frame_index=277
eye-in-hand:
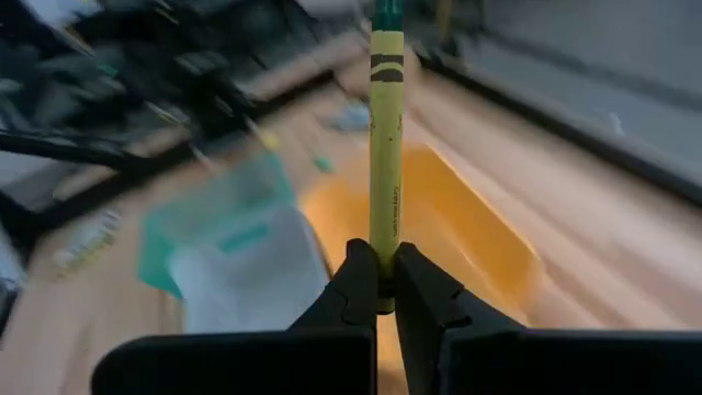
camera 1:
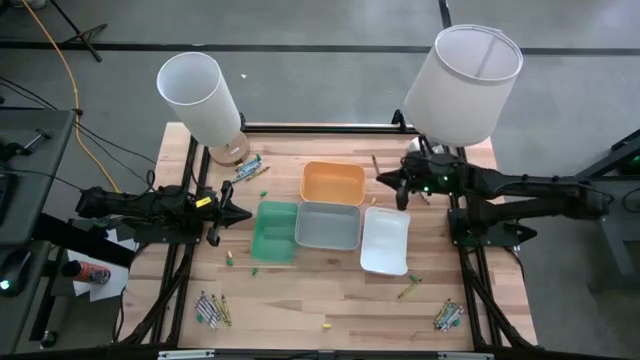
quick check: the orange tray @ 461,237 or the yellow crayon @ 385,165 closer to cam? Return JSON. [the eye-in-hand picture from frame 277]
{"result": "yellow crayon"}
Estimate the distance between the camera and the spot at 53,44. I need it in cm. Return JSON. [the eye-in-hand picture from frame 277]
{"result_cm": 244.7}
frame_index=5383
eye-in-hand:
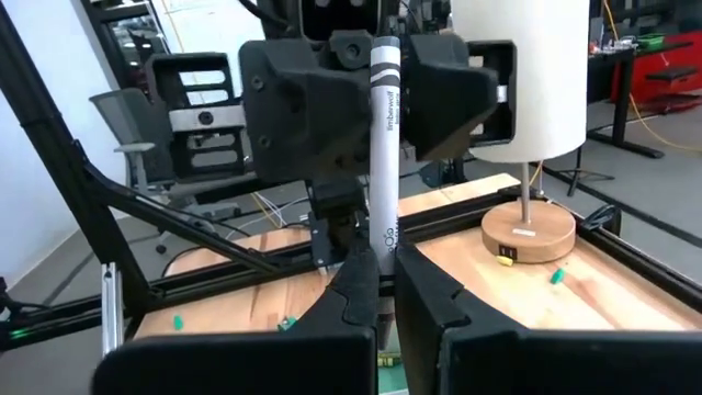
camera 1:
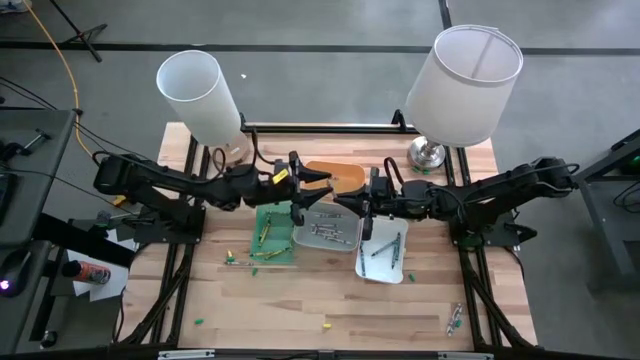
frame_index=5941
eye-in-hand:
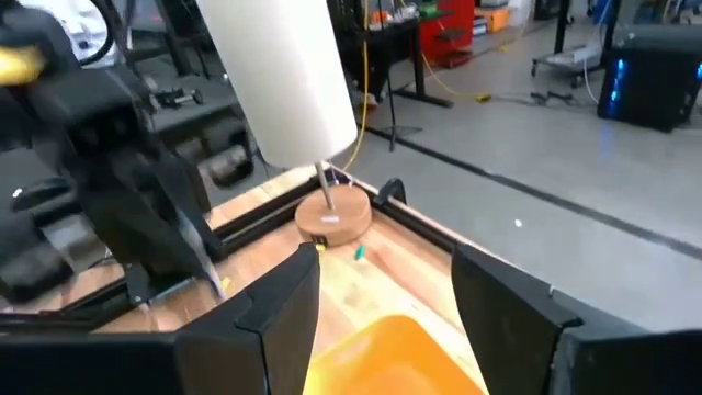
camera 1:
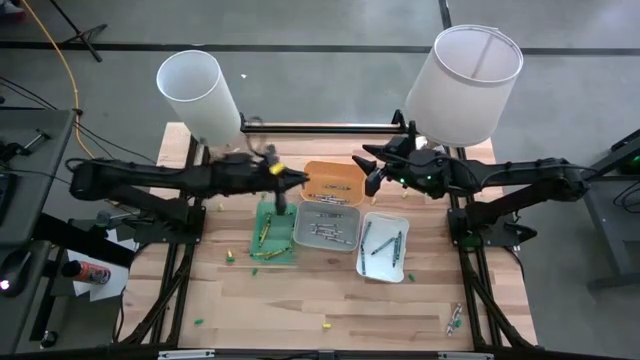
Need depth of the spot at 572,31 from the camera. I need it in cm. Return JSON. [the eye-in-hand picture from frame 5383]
{"result_cm": 40.7}
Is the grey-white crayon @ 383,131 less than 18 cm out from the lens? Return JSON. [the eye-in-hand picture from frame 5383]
{"result": true}
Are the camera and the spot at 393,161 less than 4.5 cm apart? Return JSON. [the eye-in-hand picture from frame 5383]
{"result": false}
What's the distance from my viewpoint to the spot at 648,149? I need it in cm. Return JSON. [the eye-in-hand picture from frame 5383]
{"result_cm": 263.6}
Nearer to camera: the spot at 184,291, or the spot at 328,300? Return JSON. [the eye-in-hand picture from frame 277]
{"result": "spot at 328,300"}
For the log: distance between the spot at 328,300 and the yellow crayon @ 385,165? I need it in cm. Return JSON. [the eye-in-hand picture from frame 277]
{"result_cm": 4.0}
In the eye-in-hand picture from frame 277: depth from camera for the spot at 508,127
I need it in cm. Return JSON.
{"result_cm": 46.4}
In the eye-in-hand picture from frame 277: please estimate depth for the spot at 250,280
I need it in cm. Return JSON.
{"result_cm": 40.0}
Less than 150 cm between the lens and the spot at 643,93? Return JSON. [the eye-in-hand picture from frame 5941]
{"result": false}
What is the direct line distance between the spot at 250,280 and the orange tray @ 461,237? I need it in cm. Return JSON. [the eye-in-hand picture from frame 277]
{"result_cm": 23.4}
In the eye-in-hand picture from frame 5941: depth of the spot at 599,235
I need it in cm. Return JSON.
{"result_cm": 165.4}
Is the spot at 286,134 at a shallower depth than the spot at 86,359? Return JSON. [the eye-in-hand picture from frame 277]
{"result": false}
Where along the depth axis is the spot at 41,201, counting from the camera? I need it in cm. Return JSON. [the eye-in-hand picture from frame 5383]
{"result_cm": 281.4}
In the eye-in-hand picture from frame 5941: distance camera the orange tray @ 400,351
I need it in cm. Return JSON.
{"result_cm": 40.6}
